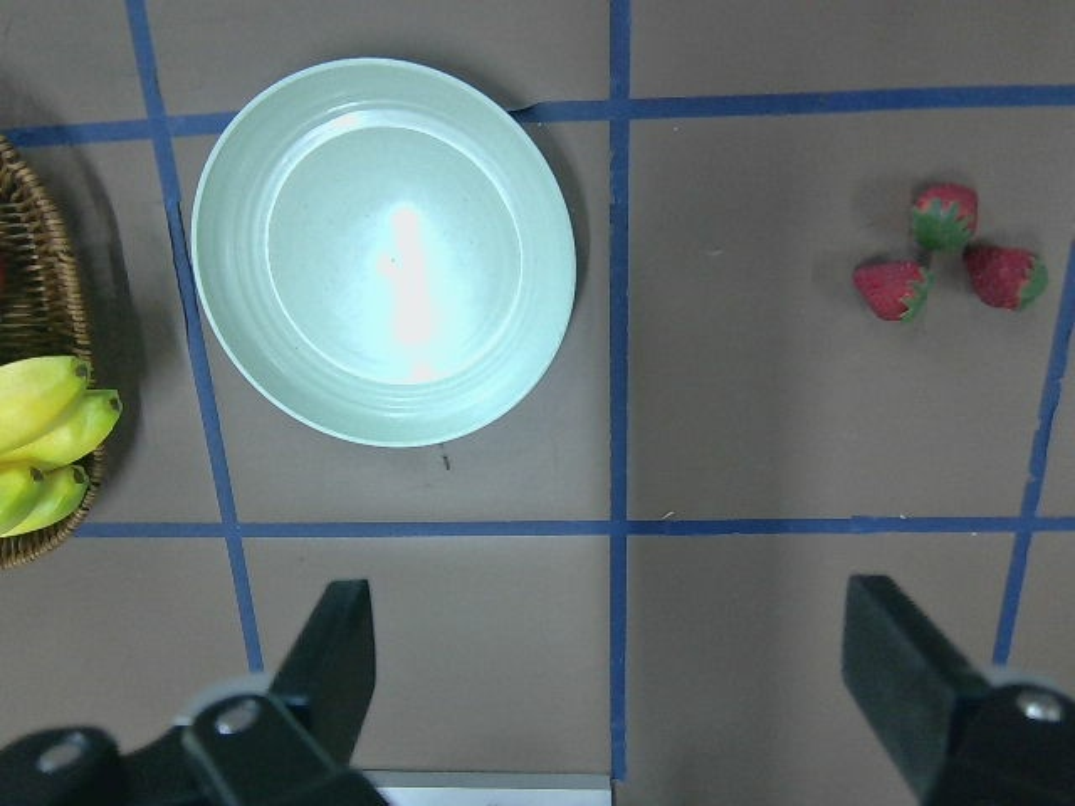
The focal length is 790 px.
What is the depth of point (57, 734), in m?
0.095
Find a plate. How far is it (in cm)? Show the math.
Position in the image: (382, 244)
Edge pixels: (383, 59), (383, 445)
Size in pixels = 445 - 59 = 386 px
Real size ≈ 19.5 cm
Distance from the camera = focal length × real size / size in pixels = 790 × 19.5 / 386 = 39.9 cm
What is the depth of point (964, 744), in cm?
9.4
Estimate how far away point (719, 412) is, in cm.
44.5
